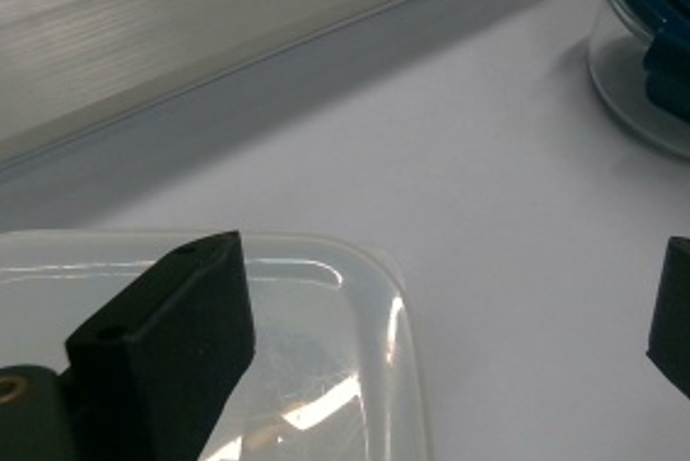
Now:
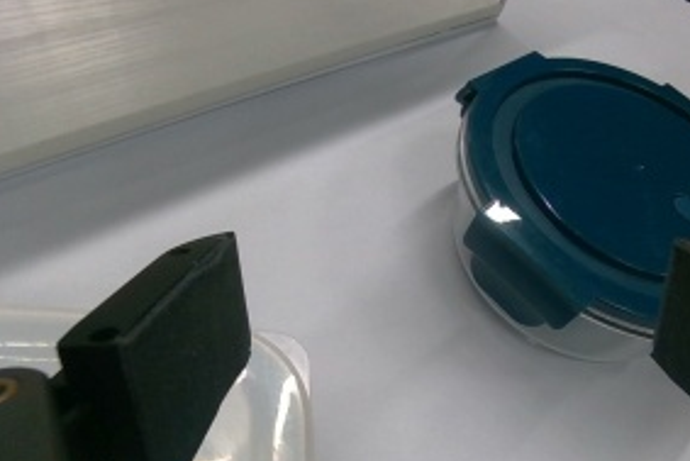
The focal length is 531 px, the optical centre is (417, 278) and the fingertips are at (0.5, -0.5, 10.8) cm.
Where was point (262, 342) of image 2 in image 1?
[362, 254]
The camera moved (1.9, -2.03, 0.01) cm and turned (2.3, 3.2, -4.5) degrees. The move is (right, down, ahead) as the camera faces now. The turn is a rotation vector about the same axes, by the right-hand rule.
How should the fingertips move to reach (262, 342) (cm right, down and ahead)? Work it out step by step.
Match in image 1: (362, 254)
Lens distortion: small
Without the rotation = (362, 254) rotated by (-2.3, -3.2, 4.5) degrees = (333, 270)
Shift in y = 270 - 342 = -72 px
Pixels from centre = 270 - 278 = -8 px
Depth = (focal length · move down - pixels from centre · move ahead) / shift = (531 · (-2.03) - (-8) · 0.01) / (-72) = (-1077.93 - (-0.08)) / (-72) = -1077.85 / (-72) = 15.0 cm
Right of the camera = (x - centre x) · depth / focal length = (262 - 417) · 15.0 / 531 = -4.4 cm
Down from the camera = (y - centre y) · depth / focal length = (342 - 278) · 15.0 / 531 = 1.8 cm
From the fingertips = (right, down, depth) - fingertips = (-4.4, 1.8, 15.0) - (0.5, -0.5, 10.8) = (-4.9, 2.3, 4.2) cm
Would closing now pinch that exact spot? no
